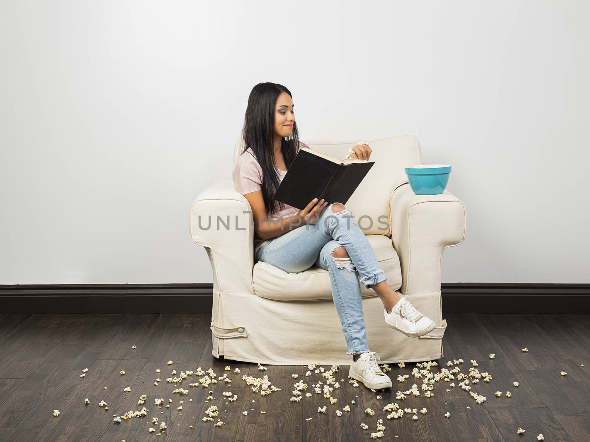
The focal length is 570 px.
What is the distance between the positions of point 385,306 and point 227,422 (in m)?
0.68

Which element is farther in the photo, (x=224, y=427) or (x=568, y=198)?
(x=568, y=198)

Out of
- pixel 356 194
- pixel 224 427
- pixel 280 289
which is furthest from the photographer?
pixel 356 194

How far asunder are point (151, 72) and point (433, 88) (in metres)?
1.36

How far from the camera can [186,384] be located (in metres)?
2.04

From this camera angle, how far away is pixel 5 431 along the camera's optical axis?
1.73 m

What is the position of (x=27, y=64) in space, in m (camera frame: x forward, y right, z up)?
(2.75, -1.29, 0.75)

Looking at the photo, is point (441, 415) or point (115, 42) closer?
point (441, 415)

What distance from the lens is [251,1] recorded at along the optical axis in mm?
2704

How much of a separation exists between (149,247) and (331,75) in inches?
49.1

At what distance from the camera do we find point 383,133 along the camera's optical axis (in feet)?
9.23

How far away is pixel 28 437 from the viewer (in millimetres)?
1691

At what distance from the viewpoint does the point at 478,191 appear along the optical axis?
2.84m

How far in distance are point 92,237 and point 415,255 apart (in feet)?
5.40

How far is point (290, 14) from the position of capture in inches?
107

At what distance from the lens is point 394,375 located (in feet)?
6.99

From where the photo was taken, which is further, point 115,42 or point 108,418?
point 115,42

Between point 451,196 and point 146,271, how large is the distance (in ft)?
5.16

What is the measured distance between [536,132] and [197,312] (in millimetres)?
1884

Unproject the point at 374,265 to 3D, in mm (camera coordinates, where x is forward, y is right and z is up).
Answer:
(2027, 281, -158)

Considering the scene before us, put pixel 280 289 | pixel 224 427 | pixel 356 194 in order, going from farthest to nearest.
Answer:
pixel 356 194 > pixel 280 289 > pixel 224 427

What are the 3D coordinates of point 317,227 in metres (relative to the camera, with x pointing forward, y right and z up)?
(2.13, 0.08, -0.02)

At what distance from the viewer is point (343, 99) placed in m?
2.78
